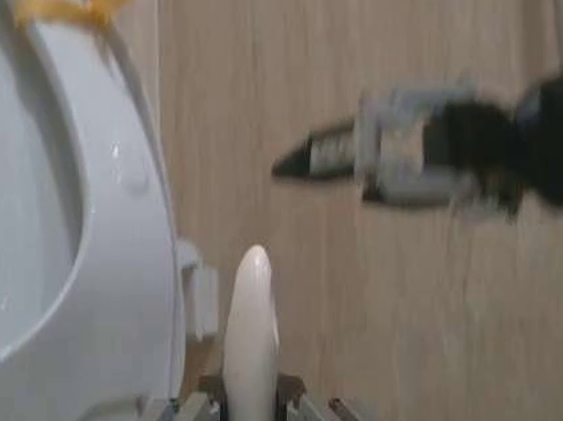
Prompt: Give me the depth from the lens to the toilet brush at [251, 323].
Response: 17.4 cm

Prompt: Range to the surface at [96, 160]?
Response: 36.2 cm

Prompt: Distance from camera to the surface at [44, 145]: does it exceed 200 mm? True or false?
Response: true

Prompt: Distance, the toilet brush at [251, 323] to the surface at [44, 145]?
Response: 31.1 cm

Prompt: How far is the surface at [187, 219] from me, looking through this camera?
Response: 80.8 cm

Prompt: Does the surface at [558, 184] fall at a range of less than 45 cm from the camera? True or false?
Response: true

